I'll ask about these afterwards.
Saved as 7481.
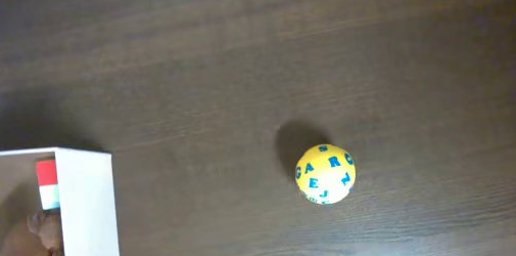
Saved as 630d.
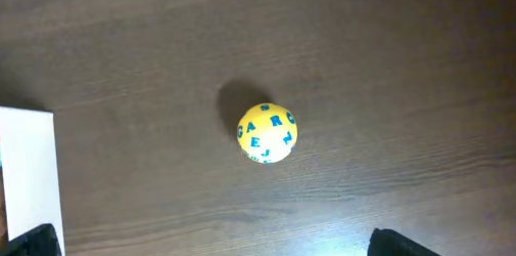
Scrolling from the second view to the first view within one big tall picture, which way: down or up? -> Up.
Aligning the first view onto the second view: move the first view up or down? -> Up.
